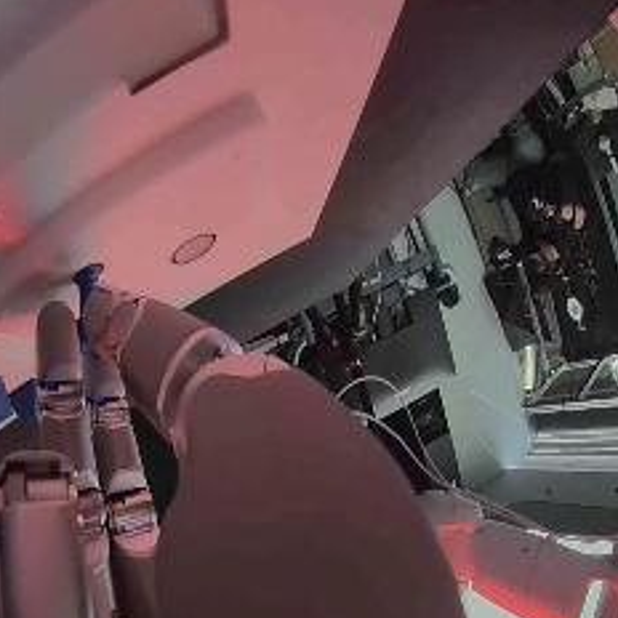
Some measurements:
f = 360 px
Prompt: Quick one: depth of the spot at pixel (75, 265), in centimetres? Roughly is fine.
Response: 11 centimetres.

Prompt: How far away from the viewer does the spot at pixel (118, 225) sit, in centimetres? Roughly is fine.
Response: 11 centimetres.

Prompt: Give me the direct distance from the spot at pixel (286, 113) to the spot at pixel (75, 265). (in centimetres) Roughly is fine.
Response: 8 centimetres.

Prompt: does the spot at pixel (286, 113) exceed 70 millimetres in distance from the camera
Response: Yep.

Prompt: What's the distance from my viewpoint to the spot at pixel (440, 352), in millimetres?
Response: 1583 millimetres.

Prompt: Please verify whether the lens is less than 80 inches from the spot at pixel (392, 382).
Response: Yep.

